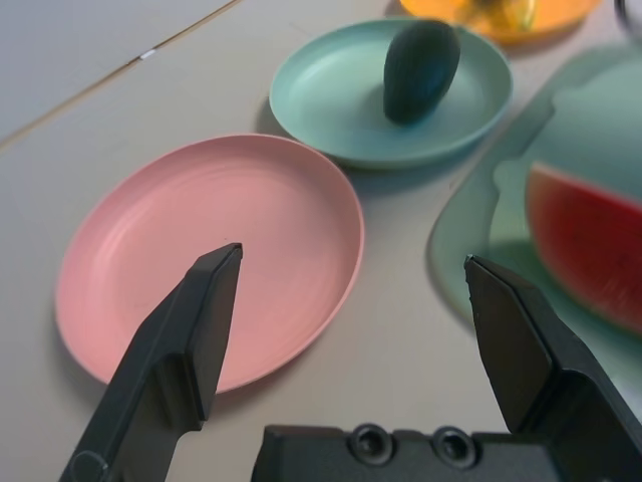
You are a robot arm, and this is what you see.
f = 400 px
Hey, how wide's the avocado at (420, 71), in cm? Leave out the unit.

4.9

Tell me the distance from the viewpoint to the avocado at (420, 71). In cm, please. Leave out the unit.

27.0

